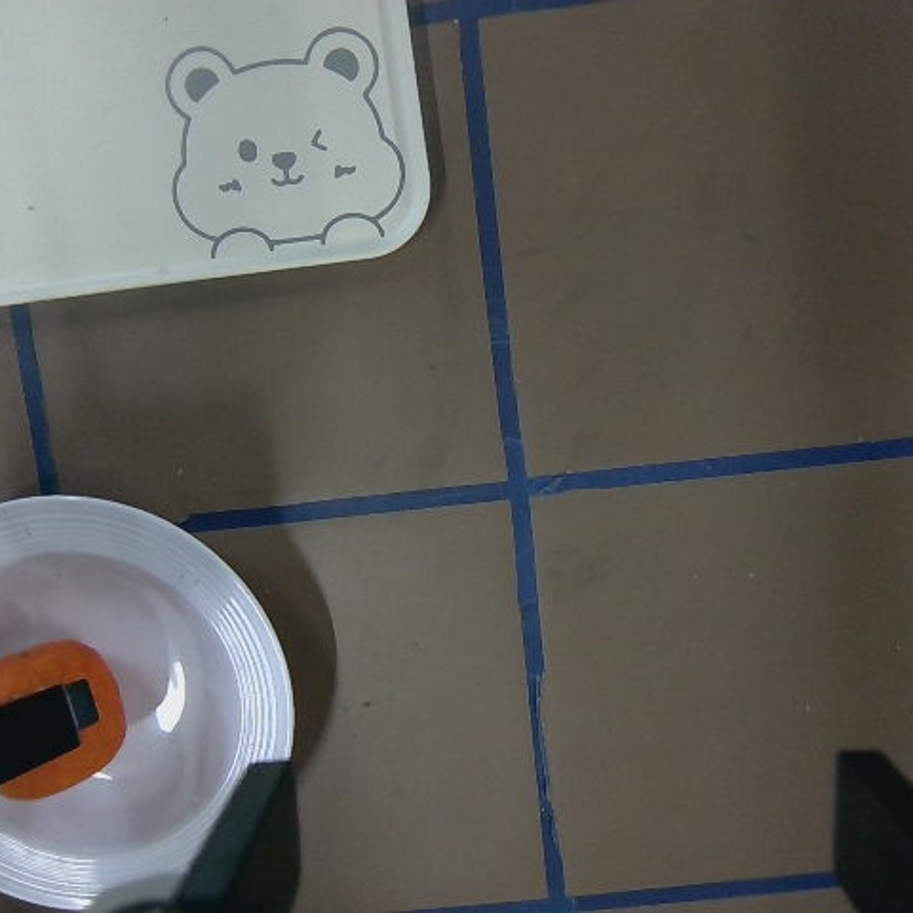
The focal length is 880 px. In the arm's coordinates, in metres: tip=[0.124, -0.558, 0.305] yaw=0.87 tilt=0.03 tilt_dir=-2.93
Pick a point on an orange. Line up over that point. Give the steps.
Orange: at (40, 666)
Where the gripper would land: (532, 522)
Error right in the picture ≈ -0.239 m
Error up in the picture ≈ -0.061 m
Picture right, in the arm's axes = (cos(yaw), sin(yaw)) = (cos(0.87), sin(0.87)) = (0.645, 0.764)
Picture up, in the arm's axes = (-sin(yaw), cos(yaw)) = (-0.764, 0.645)
Move = error right × picture right + error up × picture up = -0.239 × (0.645, 0.764) + (-0.061) × (-0.764, 0.645) = (-0.108, -0.222) m
Target = tip + move = (0.124, -0.558) + (-0.108, -0.222) = (0.016, -0.780) m
Length of the move = √((-0.108)² + (-0.222)²) = 0.247 m
Lined up before the move (within 0.02 m)? 0.247 ≥ 0.02, so no
